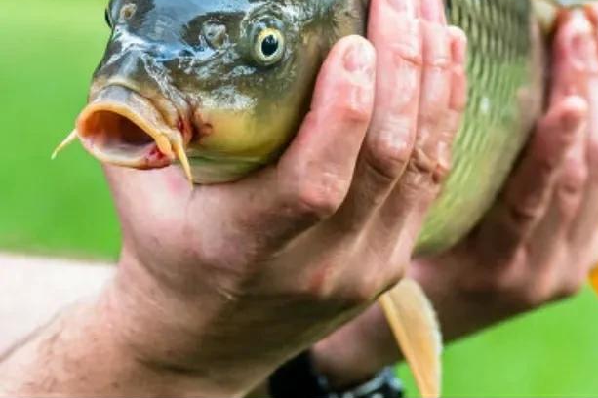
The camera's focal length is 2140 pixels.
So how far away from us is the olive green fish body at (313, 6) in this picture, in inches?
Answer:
36.8
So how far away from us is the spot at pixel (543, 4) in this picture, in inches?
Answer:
46.9
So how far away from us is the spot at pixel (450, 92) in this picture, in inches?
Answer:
38.4
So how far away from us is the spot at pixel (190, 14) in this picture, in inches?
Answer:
34.9
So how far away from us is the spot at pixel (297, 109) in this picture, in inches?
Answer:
36.3
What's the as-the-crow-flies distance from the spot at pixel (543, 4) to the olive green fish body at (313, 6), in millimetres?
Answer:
284
